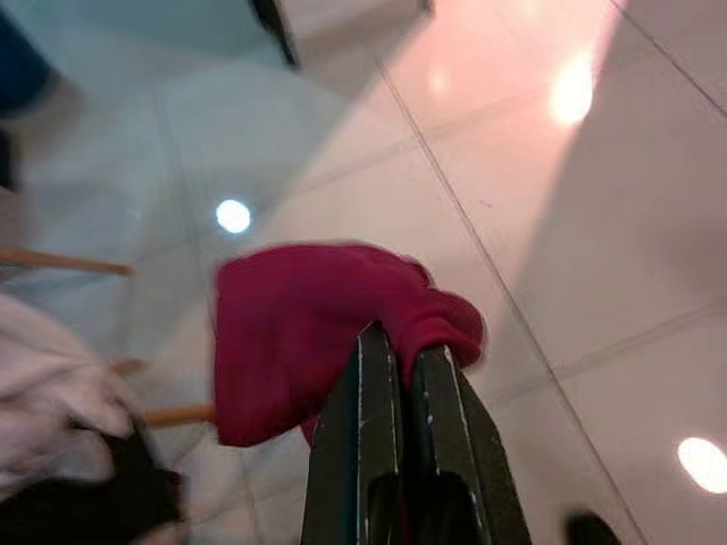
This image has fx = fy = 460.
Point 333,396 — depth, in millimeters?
77 mm, roughly.

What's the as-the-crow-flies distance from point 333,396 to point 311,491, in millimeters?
Estimated: 15 mm.

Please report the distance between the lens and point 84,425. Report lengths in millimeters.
Around 346 mm.

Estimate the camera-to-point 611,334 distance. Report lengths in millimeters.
About 808 mm from the camera.

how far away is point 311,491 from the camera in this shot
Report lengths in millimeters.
Looks like 67 mm.

